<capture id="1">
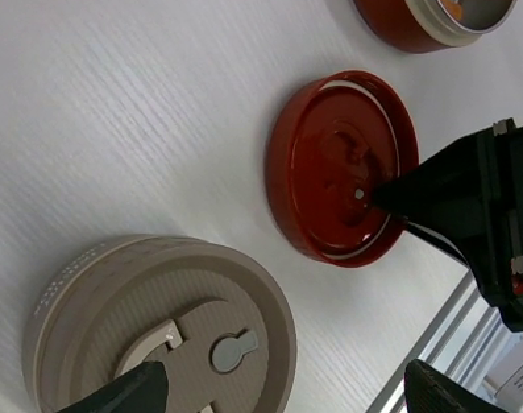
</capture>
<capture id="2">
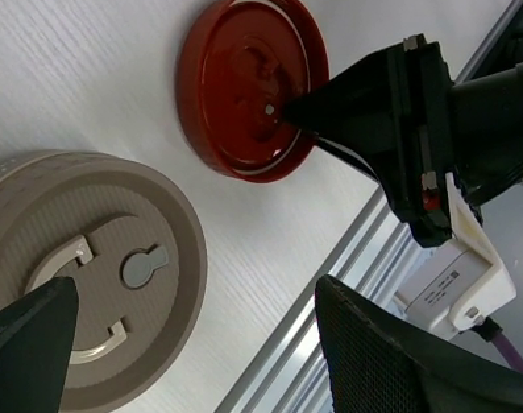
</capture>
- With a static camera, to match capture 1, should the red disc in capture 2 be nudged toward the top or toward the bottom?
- Toward the bottom
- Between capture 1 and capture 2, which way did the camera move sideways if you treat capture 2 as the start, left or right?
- Left
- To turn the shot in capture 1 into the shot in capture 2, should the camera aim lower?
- Yes
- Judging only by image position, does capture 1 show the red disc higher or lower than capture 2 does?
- Lower
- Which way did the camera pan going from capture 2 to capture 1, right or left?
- Left
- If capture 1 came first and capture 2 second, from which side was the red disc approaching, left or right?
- Right
